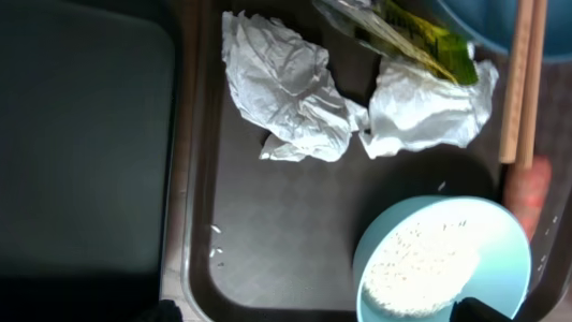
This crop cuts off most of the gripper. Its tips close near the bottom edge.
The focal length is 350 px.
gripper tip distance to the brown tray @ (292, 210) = 0.14 m
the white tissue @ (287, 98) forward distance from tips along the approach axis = 0.12 m
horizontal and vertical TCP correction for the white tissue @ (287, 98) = left: 0.01 m; up: 0.04 m
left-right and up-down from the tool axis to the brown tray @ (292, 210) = left: 0.01 m; down: 0.04 m
